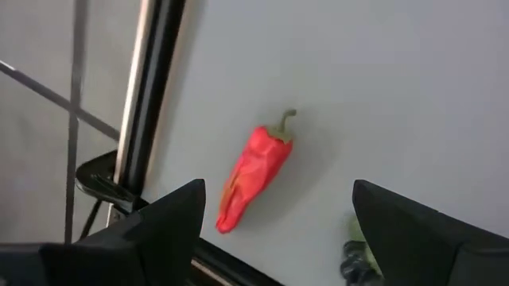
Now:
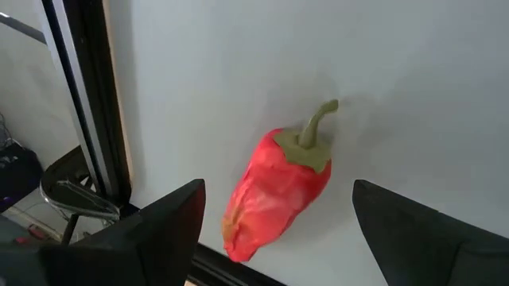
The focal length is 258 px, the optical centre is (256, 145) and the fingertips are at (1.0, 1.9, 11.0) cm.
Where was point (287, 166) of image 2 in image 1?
[268, 138]
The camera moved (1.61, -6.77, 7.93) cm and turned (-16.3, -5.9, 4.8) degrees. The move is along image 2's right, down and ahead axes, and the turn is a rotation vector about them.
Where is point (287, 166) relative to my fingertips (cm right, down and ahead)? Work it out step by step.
In image 1: (268, 138)
Lens distortion: small
With the camera's turn undone = (268, 138) rotated by (16.3, 5.9, -4.8) degrees = (292, 59)
Disparity in y = 59 - 166 = -107 px
Pixels from centre = 59 - 145 = -86 px
Depth = (focal length · move down - pixels from centre · move ahead) / disparity = (258 · (-6.77) - (-86) · 7.93) / (-107) = (-1746.66 - (-681.98)) / (-107) = -1064.68 / (-107) = 10.0 cm
Right of the camera = (x - centre x) · depth / focal length = (287 - 256) · 10.0 / 258 = 1.2 cm
Down from the camera = (y - centre y) · depth / focal length = (166 - 145) · 10.0 / 258 = 0.8 cm
From the fingertips = (right, down, depth) - fingertips = (1.2, 0.8, 10.0) - (1.0, 1.9, 11.0) = (0.2, -1.1, -1.0) cm
Is that point where the fingertips would close? maybe
